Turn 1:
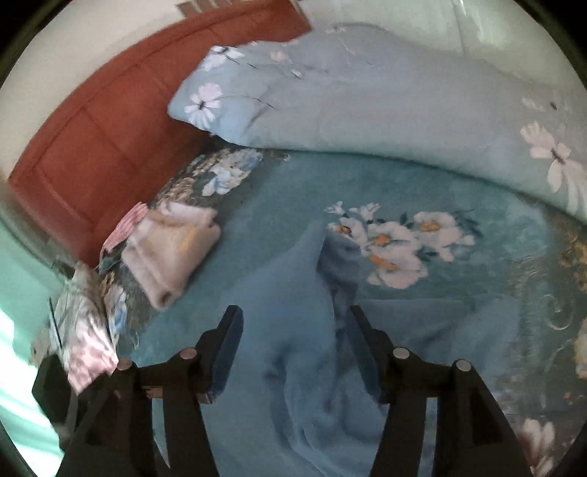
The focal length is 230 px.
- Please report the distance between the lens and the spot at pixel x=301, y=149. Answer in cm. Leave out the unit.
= 50
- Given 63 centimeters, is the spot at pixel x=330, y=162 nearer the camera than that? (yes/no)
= yes
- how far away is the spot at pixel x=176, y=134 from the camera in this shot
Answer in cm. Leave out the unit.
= 72
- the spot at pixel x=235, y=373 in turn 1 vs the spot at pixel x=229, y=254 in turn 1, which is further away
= spot at pixel x=229, y=254 in turn 1
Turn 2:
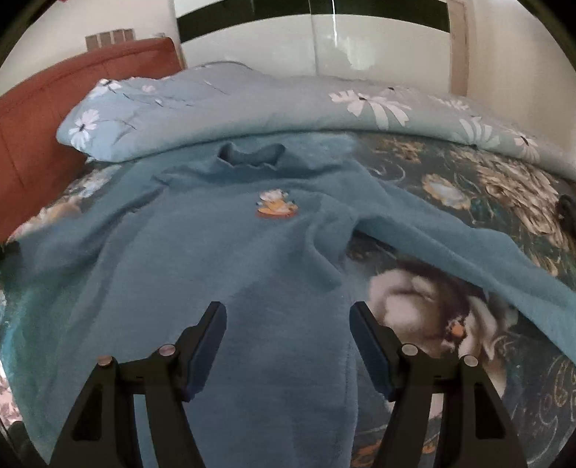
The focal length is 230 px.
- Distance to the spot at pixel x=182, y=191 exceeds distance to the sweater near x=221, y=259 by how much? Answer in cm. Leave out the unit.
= 12
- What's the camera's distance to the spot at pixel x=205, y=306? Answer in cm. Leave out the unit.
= 17
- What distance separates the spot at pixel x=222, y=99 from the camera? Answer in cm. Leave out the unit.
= 63
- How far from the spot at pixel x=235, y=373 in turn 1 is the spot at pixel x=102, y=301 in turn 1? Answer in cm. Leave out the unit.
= 56
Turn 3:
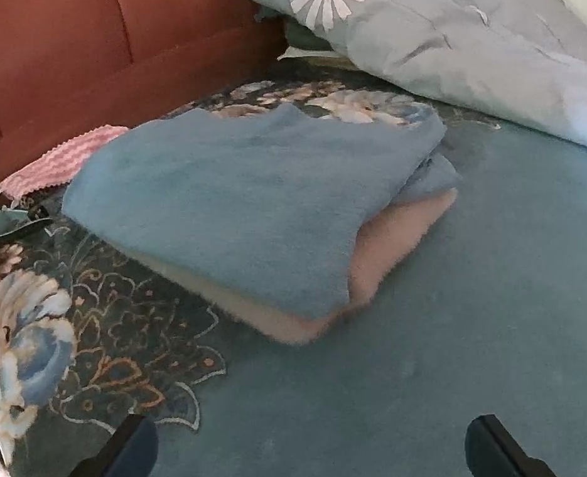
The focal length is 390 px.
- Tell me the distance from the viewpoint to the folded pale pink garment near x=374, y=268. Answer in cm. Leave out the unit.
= 24
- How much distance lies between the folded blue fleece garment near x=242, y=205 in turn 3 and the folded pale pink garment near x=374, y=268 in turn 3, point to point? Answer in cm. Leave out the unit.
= 9
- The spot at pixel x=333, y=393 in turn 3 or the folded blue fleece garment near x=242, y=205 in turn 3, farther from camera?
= folded blue fleece garment near x=242, y=205 in turn 3
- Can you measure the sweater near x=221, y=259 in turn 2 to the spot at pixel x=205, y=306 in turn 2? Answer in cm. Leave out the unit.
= 5
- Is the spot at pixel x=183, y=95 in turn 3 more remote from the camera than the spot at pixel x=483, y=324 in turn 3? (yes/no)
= yes
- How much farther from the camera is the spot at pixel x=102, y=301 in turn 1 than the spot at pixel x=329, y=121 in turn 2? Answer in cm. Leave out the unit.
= 8
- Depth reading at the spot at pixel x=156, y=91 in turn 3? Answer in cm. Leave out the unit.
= 65
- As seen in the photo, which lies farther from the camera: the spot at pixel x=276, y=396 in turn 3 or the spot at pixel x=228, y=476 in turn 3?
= spot at pixel x=276, y=396 in turn 3
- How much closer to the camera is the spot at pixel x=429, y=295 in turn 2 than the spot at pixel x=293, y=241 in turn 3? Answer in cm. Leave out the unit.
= 7
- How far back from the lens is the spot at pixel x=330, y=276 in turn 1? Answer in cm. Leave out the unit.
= 29
